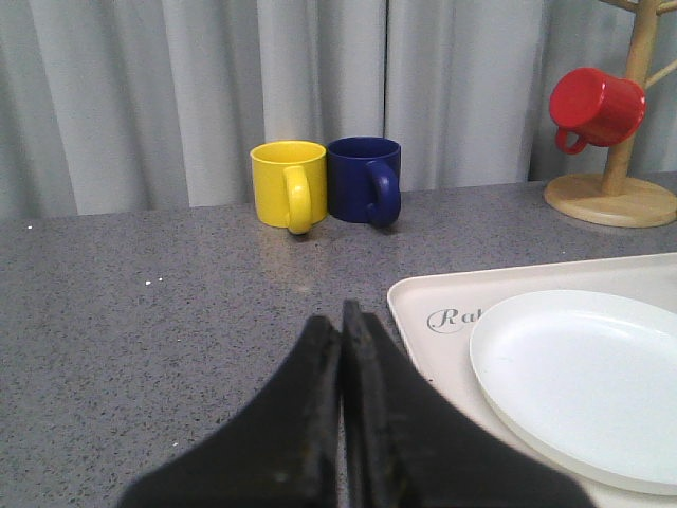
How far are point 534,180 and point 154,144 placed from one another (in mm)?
519

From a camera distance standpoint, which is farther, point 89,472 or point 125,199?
point 125,199

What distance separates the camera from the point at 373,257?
53.7 cm

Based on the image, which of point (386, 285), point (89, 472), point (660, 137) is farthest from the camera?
point (660, 137)

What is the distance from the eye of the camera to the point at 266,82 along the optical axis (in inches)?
24.54

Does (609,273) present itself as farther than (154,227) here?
No

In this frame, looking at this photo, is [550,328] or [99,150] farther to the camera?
[99,150]

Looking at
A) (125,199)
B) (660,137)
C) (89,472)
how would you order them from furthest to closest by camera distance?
(660,137), (125,199), (89,472)

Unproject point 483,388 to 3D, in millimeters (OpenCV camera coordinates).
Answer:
(94, 103, 340)

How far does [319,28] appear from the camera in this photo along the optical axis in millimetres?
622

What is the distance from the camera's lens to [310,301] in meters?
0.467

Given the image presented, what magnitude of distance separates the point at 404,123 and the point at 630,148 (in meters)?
0.263

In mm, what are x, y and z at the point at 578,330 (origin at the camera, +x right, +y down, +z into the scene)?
(188, 79, 411)

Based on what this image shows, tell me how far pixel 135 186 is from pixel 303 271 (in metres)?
0.288

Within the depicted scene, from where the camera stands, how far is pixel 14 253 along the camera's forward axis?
1.854 ft

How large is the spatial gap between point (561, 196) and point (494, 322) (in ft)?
0.997

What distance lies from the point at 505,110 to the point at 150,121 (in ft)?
1.478

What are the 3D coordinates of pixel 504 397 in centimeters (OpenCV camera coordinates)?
(11.0, 11.2, 35.0)

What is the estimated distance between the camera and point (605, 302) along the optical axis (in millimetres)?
417

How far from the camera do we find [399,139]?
660mm

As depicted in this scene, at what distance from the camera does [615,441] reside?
0.315m

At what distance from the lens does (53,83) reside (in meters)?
0.581

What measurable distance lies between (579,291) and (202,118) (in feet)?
1.484
